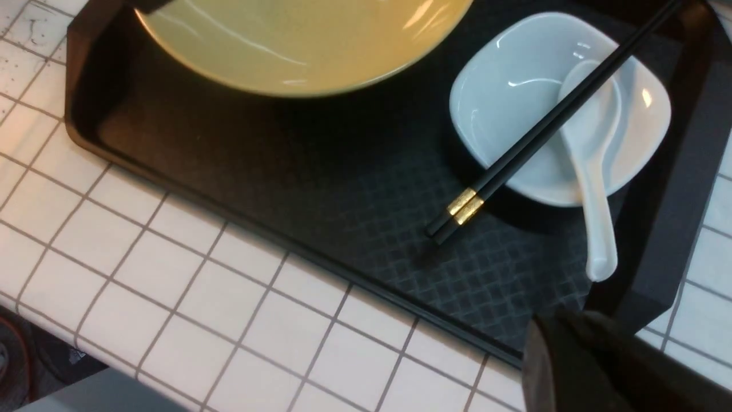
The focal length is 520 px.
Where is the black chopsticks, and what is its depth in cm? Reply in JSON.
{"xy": [543, 131], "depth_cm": 33.1}
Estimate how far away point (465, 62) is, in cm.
38.6
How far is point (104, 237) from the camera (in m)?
0.356
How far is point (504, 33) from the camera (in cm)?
35.6
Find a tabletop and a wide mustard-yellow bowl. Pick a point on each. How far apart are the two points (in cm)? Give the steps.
Tabletop: at (171, 274), depth ≈ 34.7 cm
Wide mustard-yellow bowl: at (309, 46), depth ≈ 36.7 cm
Gap across the image ≈ 18.2 cm
Depth gap = 36.7 - 34.7 = 2.0 cm
Distance = √(gap across the image² + depth gap²) = √(18.2² + 2.0²) = 18.3 cm
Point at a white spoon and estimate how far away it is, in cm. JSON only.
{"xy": [594, 171], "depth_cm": 32.2}
